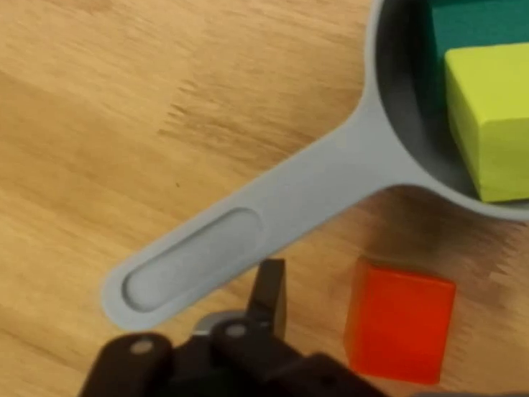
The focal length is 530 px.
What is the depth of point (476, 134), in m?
0.131
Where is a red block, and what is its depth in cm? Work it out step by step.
Location: (402, 326)
Edge pixels: (386, 379), (408, 267)
Span in the image = √((408 - 386)² + (379 - 267)²) = 114 px
True span ≈ 3.5 cm
Depth = focal length × true span / span in the image = 530 × 3.5 / 114 = 16.3 cm
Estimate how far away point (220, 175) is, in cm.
19.0
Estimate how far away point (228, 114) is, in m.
0.189
